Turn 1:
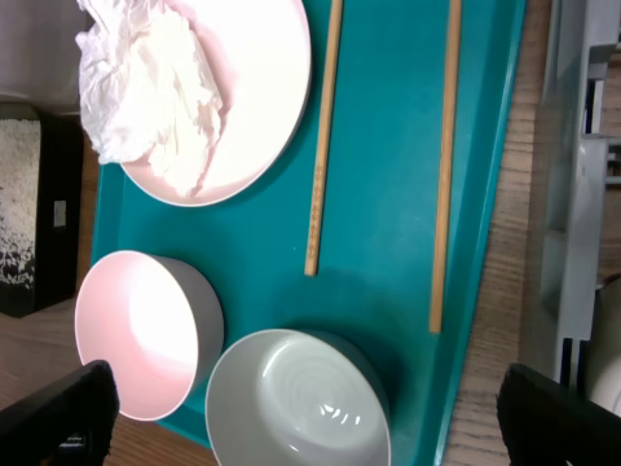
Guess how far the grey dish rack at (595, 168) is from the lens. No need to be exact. 13cm, roughly.
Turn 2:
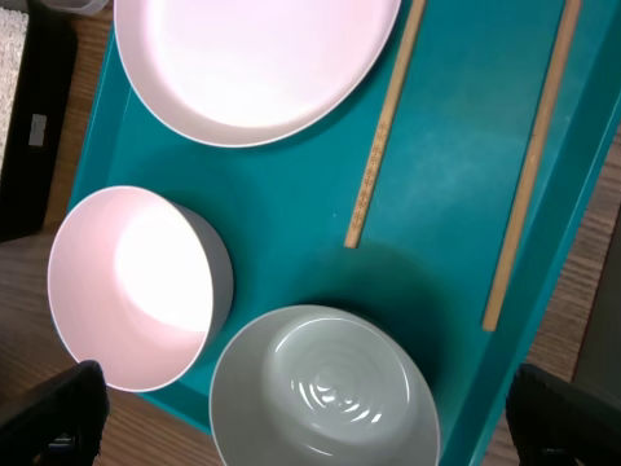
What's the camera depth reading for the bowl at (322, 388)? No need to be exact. 25cm from the camera.
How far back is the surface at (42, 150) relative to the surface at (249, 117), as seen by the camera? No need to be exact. 4cm farther.
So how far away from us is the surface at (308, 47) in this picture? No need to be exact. Its depth is about 25cm.
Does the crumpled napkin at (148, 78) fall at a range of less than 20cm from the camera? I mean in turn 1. no
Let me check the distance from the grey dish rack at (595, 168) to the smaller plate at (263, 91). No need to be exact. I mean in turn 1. It's about 21cm.
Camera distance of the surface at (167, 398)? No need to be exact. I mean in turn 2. 28cm or so.
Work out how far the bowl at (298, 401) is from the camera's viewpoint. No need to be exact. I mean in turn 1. Around 29cm.
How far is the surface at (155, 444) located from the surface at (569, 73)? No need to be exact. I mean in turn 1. Just about 39cm.
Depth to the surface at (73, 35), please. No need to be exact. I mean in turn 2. Close to 30cm.
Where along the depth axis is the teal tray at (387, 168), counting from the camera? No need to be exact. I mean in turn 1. Roughly 26cm from the viewpoint.
